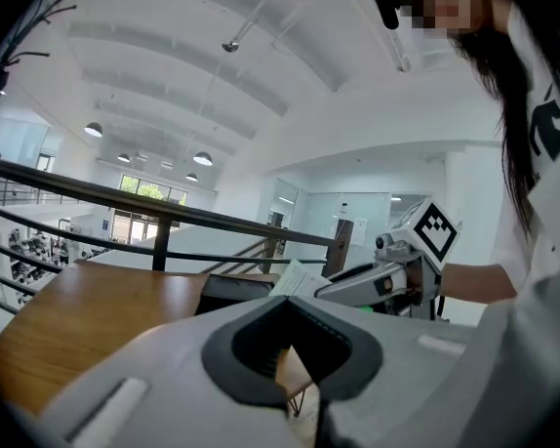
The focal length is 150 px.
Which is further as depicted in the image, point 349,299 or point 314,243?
point 314,243

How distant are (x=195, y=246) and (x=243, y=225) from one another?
152.0cm

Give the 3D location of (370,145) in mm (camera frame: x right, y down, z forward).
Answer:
(1048, -914, 1431)

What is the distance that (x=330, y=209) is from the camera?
153.01 inches

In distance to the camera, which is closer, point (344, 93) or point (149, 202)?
point (149, 202)

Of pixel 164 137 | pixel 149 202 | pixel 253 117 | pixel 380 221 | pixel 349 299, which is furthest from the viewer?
pixel 164 137

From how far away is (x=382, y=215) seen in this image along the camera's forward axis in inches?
112.14

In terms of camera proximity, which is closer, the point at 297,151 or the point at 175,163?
the point at 297,151

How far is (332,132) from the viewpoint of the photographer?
188.5 cm

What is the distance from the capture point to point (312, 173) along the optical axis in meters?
4.17

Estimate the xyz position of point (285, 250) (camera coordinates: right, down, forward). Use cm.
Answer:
(16.2, 81.1, 446.8)

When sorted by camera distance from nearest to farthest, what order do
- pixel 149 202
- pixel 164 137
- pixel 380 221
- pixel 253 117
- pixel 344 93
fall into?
1. pixel 149 202
2. pixel 344 93
3. pixel 380 221
4. pixel 253 117
5. pixel 164 137

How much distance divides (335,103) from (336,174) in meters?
2.08

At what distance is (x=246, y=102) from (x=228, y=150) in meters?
2.12

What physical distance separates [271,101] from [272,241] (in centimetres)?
305.9

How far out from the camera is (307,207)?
4480 mm

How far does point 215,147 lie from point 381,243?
5377 millimetres

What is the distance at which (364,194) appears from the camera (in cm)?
322.4

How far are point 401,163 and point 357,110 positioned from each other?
1871mm

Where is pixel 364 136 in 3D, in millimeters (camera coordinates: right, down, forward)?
(1028, -1080, 1490)

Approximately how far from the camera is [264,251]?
270.3 centimetres

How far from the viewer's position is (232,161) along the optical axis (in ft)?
16.07

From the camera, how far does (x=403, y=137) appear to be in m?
1.13
